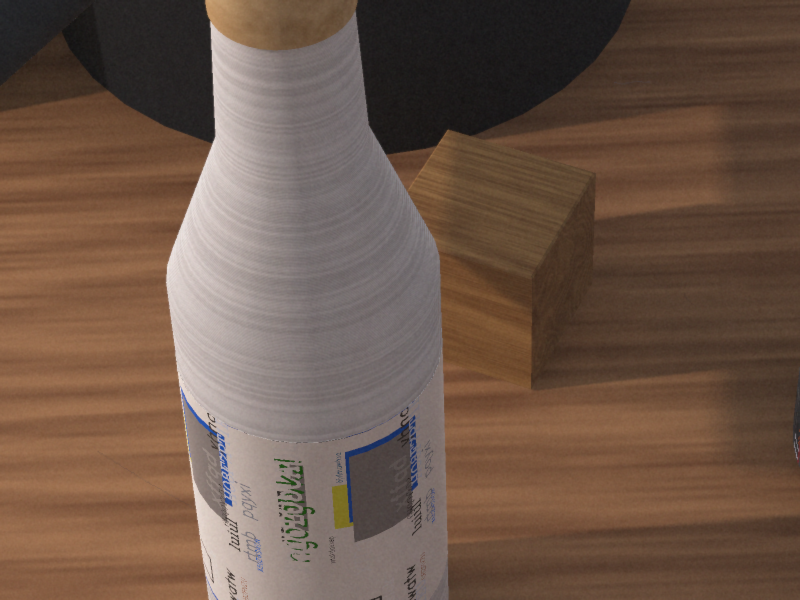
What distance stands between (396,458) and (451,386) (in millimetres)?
151

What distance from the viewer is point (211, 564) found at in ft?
2.042

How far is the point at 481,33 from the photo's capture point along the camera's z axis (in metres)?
0.773

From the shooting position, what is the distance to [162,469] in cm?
71.3

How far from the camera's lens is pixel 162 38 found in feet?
2.558

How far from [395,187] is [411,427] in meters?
0.059

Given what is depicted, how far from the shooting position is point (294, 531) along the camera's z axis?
0.589 metres

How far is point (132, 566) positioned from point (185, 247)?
0.158m

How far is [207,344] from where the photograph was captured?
0.555 m

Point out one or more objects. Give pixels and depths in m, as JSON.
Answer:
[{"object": "block", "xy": [506, 252], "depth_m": 0.703}]

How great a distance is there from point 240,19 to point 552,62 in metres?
0.311

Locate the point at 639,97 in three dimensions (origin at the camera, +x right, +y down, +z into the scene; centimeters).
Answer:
(7.5, -6.3, 81.2)

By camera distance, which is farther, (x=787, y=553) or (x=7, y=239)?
(x=7, y=239)

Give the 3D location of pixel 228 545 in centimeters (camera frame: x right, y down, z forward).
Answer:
(-4.0, 5.7, 60.5)

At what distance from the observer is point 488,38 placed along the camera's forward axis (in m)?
0.776

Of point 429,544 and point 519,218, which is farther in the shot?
point 519,218

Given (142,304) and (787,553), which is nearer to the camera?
(787,553)

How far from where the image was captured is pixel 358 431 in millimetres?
567
